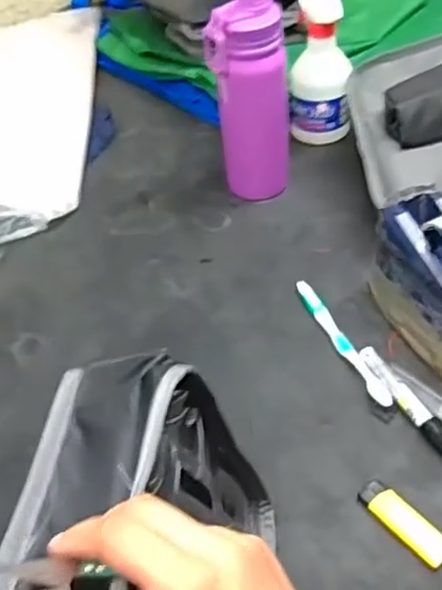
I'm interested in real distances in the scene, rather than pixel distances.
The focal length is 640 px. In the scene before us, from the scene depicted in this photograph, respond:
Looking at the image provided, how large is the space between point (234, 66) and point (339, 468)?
0.429m

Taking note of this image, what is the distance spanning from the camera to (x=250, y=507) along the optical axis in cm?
48.7

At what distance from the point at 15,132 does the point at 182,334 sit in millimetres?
440

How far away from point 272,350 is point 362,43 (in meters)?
0.548

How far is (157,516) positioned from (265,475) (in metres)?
0.287

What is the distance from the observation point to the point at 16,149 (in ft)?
2.922

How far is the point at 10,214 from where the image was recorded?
800mm

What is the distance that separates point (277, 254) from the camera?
0.730 metres

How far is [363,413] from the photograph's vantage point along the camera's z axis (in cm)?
57.3

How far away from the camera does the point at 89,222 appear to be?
81.8cm

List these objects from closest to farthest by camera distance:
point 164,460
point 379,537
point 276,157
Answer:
point 164,460 → point 379,537 → point 276,157

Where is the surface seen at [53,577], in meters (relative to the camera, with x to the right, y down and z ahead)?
(-0.071, 0.120, 0.264)

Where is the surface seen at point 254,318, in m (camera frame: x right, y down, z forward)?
(0.036, 0.026, 0.666)

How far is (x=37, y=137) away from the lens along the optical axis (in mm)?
912

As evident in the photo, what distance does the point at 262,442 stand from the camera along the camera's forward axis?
558 millimetres

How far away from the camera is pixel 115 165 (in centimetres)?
87.7

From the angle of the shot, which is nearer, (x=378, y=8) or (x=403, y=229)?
(x=403, y=229)

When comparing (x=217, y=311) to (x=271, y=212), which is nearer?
(x=217, y=311)

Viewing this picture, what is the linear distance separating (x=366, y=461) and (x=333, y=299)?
191 millimetres

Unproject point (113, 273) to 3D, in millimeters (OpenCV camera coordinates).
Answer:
(-124, -24, 748)

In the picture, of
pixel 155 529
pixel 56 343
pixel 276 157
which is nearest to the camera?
pixel 155 529

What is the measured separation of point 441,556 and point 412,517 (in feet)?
0.116

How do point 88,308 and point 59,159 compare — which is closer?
point 88,308
